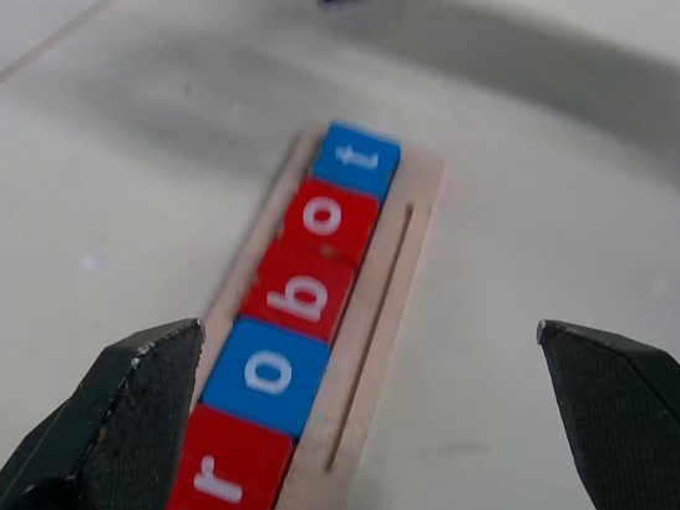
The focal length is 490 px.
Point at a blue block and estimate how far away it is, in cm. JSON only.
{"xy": [265, 379], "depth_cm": 14.9}
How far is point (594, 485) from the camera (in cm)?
8.2
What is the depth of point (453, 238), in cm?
19.0
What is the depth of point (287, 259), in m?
0.171
